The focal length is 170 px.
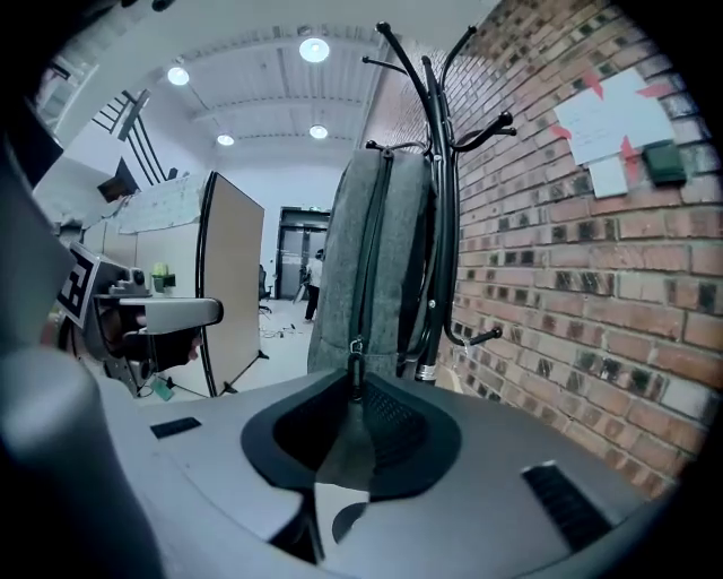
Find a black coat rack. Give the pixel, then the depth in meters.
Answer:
(445, 170), 0.230 meters

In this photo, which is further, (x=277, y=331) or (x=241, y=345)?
(x=277, y=331)

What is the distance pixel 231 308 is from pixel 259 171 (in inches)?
215.57

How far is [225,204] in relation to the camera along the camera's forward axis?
3.635 ft

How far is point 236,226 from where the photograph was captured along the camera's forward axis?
1.316m

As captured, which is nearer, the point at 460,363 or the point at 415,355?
the point at 415,355

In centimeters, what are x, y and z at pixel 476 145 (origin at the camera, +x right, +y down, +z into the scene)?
(17.6, -21.2, 18.2)

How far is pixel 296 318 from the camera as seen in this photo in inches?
145.16

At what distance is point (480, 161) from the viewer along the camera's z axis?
0.538 metres

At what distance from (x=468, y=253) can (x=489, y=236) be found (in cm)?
12.9

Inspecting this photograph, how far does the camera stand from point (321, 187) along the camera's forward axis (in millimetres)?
5078

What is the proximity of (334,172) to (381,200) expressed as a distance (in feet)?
20.156

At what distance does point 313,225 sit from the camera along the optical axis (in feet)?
17.628

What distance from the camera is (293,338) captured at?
2.638 metres

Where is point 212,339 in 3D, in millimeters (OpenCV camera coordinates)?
(-1178, 429, 1099)

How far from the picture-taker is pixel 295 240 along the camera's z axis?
533.1 cm

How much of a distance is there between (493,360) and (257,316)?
2181mm

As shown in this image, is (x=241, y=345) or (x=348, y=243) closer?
(x=348, y=243)
